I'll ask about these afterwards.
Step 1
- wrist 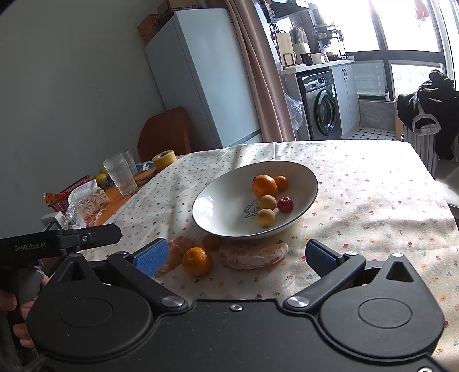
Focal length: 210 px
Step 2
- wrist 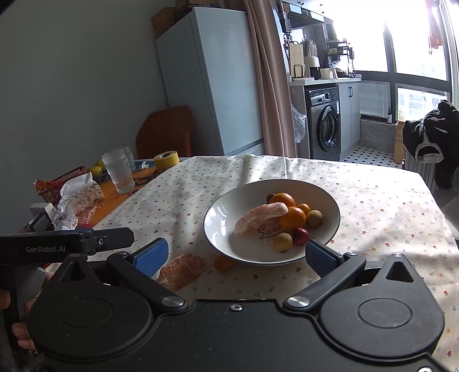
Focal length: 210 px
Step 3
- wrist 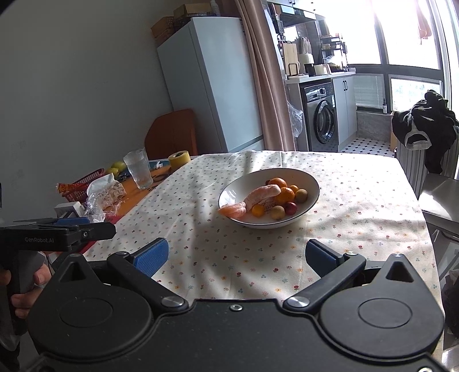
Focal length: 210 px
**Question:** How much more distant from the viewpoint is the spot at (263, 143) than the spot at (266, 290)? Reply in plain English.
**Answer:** It's 1.186 m farther away.

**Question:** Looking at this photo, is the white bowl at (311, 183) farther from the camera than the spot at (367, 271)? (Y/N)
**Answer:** Y

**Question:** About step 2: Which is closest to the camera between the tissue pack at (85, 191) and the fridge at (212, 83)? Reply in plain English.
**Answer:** The tissue pack, I think.

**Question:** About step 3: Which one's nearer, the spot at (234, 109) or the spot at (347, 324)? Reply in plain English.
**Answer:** Pretty sure it's the spot at (347, 324).

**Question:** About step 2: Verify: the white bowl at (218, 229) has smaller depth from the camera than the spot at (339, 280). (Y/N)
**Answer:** N

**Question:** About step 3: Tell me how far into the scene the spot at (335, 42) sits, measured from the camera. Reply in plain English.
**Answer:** Approximately 2.057 m.

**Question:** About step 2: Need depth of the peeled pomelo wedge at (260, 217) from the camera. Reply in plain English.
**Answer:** The camera is 0.304 m from the peeled pomelo wedge at (260, 217).

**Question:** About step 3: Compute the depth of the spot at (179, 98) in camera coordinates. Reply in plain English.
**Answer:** Maybe 1.376 m.

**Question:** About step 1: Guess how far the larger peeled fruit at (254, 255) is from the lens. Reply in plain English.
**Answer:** Estimated at 0.245 m.

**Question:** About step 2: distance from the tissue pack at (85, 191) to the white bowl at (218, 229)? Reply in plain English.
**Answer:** Just about 0.462 m.

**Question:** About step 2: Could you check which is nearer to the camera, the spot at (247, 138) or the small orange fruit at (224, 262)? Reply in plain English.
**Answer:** Looks like the small orange fruit at (224, 262).

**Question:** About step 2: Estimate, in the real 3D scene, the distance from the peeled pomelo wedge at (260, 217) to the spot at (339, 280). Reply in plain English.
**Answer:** Approximately 0.237 m.

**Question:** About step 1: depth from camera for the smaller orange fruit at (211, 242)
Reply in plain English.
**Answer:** Approximately 0.298 m.

